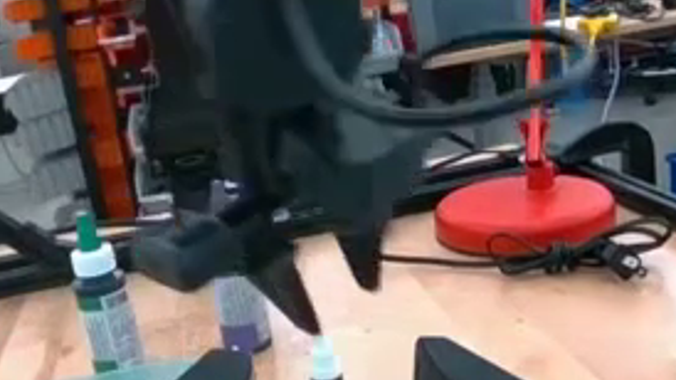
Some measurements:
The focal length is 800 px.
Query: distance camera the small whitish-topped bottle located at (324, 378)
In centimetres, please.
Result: Approx. 44.9 cm.
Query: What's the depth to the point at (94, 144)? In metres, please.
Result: Approx. 2.541 m.
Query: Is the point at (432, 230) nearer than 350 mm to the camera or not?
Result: No.
